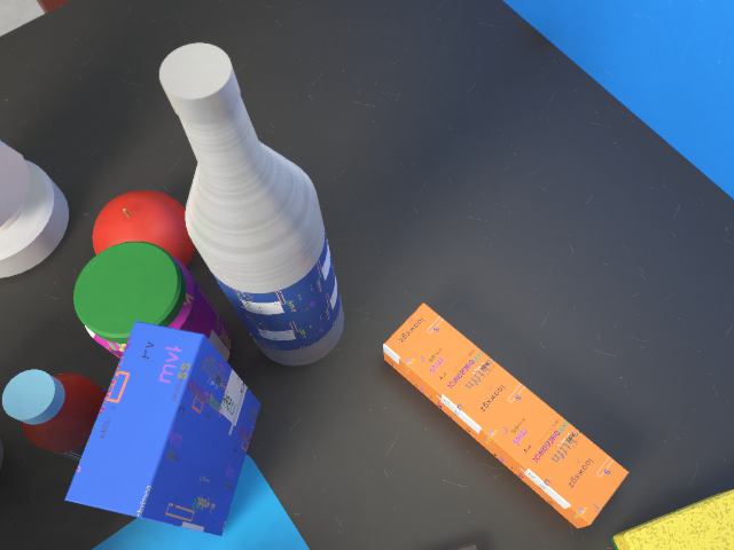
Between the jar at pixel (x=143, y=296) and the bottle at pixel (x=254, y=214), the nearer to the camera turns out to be the bottle.
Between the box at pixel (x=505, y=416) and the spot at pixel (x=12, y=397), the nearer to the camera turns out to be the spot at pixel (x=12, y=397).
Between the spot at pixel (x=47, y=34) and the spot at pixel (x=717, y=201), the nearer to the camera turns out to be the spot at pixel (x=717, y=201).
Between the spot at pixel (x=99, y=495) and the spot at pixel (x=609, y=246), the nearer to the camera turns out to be the spot at pixel (x=99, y=495).
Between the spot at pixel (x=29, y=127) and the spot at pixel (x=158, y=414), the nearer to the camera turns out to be the spot at pixel (x=158, y=414).
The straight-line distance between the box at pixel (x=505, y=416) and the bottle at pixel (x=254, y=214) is 24.3 cm.
